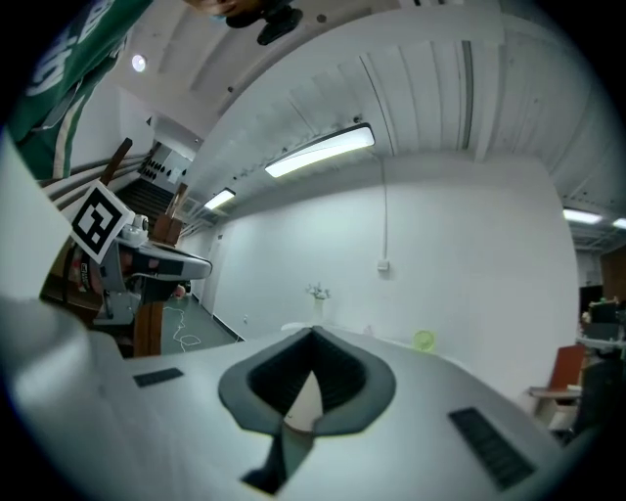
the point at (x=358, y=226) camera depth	135 centimeters
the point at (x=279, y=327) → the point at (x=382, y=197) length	177 centimeters
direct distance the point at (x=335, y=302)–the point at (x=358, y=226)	74 centimeters
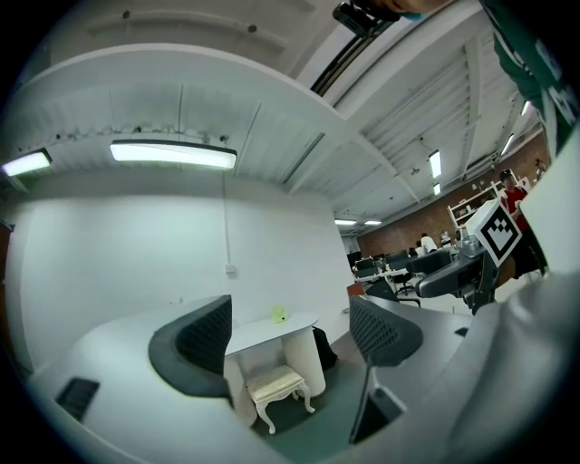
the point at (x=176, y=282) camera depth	99 centimeters
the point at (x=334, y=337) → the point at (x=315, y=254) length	125 centimeters
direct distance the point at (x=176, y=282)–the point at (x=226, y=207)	95 centimeters
